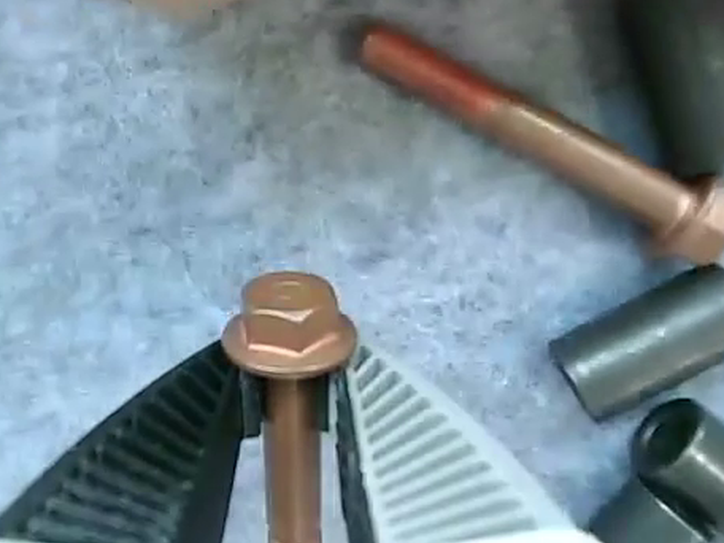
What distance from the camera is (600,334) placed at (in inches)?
5.26

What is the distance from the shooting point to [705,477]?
134mm

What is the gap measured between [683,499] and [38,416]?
0.12 meters

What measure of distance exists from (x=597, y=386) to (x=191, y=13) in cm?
9.7

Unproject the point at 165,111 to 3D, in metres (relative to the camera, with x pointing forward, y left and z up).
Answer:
(0.131, 0.037, 0.030)

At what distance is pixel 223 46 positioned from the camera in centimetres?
12.8

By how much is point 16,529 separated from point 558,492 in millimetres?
108

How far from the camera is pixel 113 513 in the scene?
8.1cm

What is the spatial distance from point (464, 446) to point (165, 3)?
0.08m

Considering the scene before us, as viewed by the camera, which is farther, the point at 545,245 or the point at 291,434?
the point at 545,245

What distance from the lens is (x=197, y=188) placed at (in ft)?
0.44

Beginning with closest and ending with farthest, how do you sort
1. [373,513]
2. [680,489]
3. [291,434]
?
[373,513], [291,434], [680,489]

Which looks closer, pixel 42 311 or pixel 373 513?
pixel 373 513

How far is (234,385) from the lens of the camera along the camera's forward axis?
0.360 feet

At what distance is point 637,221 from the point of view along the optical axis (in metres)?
0.14

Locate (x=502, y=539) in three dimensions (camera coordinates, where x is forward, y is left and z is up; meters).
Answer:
(0.078, -0.014, -0.027)

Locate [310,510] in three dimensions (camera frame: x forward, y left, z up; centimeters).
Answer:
(11.9, 0.9, -3.9)

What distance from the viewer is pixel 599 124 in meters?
0.13

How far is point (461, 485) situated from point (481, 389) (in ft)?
0.20

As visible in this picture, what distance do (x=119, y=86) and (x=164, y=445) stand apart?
7.0 centimetres

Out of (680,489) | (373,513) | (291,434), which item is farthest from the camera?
(680,489)

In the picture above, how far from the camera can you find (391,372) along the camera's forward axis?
0.360 feet
